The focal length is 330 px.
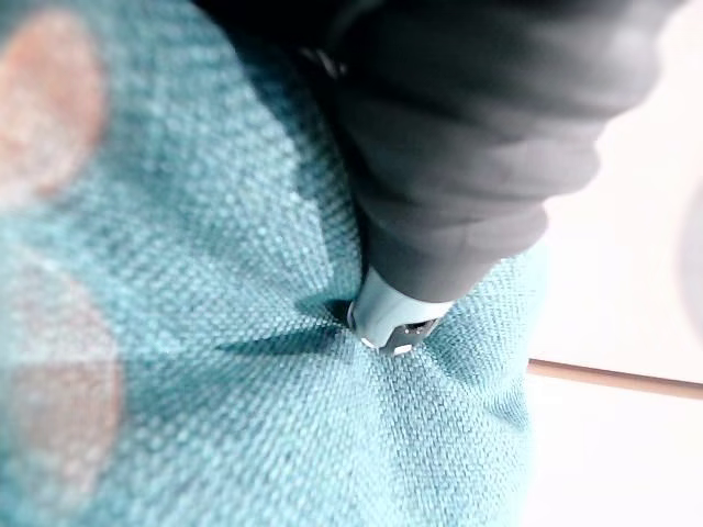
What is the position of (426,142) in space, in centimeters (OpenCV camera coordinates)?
(1.2, -2.3, 5.9)

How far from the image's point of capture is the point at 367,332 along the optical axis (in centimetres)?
9.4

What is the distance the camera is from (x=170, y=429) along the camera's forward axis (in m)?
0.065

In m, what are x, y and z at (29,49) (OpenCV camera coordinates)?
(-0.055, -0.037, 0.054)

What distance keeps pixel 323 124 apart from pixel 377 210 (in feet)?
0.068

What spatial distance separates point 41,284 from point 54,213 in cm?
1.4

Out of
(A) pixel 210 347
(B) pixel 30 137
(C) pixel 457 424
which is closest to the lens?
(B) pixel 30 137

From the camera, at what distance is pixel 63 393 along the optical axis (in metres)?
0.063

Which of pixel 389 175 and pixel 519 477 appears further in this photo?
pixel 519 477

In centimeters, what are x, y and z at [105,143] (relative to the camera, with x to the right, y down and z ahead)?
(-4.6, -2.4, 6.1)

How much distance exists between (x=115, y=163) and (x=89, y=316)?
3.2 centimetres

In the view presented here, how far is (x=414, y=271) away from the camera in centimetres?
7.8

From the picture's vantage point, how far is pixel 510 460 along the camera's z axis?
108 millimetres

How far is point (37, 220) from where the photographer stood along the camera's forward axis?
2.44 inches

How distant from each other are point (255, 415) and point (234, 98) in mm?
64

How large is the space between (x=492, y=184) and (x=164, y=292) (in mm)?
70

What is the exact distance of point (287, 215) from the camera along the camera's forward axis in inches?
2.84

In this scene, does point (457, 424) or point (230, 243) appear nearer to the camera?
point (230, 243)

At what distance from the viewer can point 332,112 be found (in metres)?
0.068

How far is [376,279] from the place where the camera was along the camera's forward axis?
8.4 centimetres

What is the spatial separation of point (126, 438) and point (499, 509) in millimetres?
105

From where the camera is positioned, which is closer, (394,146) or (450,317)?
(394,146)

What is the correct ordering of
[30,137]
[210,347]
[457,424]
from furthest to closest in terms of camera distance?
1. [457,424]
2. [210,347]
3. [30,137]
